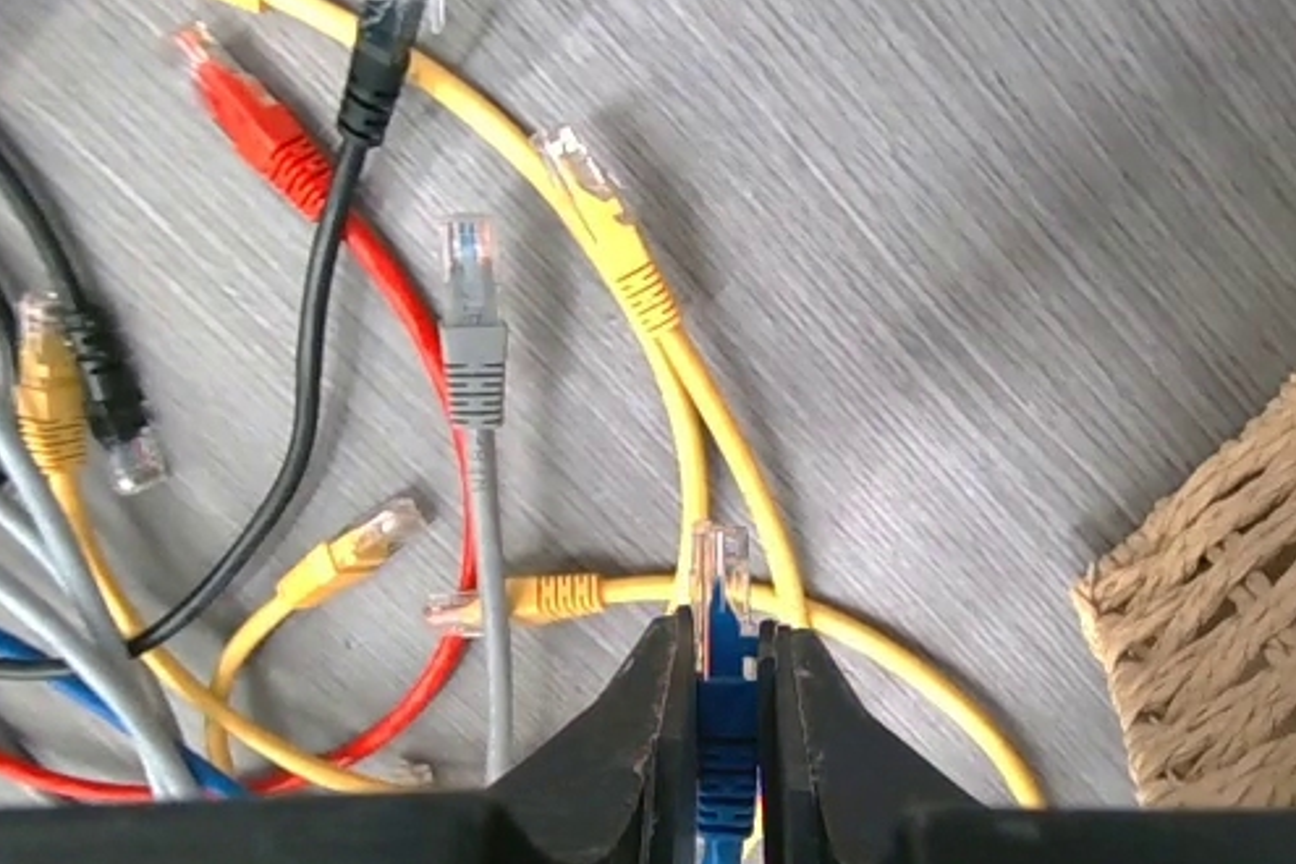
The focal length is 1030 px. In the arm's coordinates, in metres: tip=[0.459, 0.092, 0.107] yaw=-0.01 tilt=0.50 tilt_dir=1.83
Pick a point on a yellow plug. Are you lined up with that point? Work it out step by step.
Yellow plug: at (51, 394)
Spot straight below the gripper: (741, 646)
Offset right in the picture ≈ -0.188 m
Offset up in the picture ≈ 0.006 m
Picture right, in the arm's axes = (cos(yaw), sin(yaw)) = (cos(-0.01), sin(-0.01)) = (1.000, -0.010)
Picture up, in the arm's axes = (-sin(yaw), cos(yaw)) = (0.010, 1.000)
Move = offset right × picture right + offset up × picture up = -0.188 × (1.000, -0.010) + 0.006 × (0.010, 1.000) = (-0.188, 0.008) m
Target = tip + move = (0.459, 0.092) + (-0.188, 0.008) = (0.271, 0.100) m
Distance to move = √((-0.188)² + 0.008²) = 0.188 m
Lined up (within 0.02 m)? 0.188 ≥ 0.02, so no
